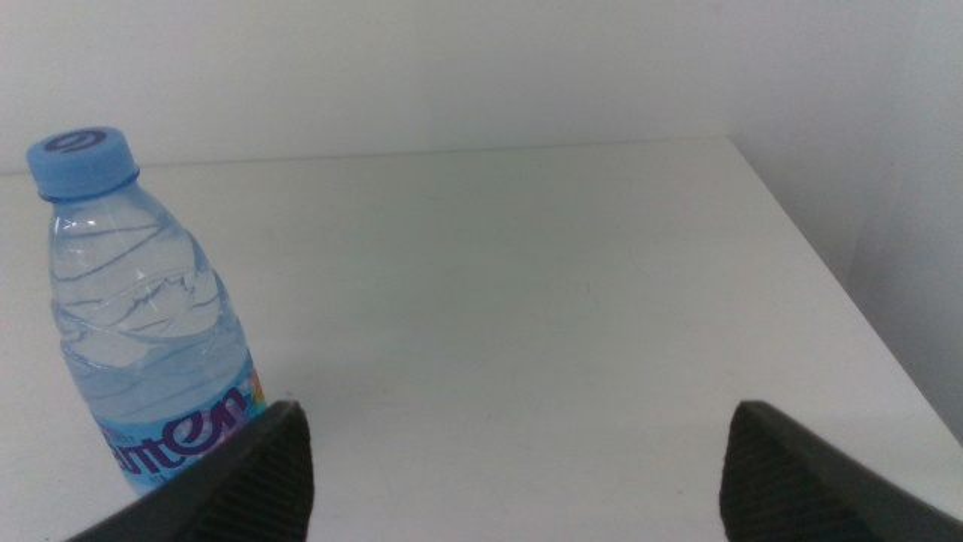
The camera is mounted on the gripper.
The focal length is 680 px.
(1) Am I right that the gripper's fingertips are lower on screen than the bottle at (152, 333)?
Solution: yes
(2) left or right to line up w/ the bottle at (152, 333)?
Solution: left
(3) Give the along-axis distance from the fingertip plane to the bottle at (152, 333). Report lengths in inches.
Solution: about 5 inches
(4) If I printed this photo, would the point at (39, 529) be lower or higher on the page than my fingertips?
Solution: lower
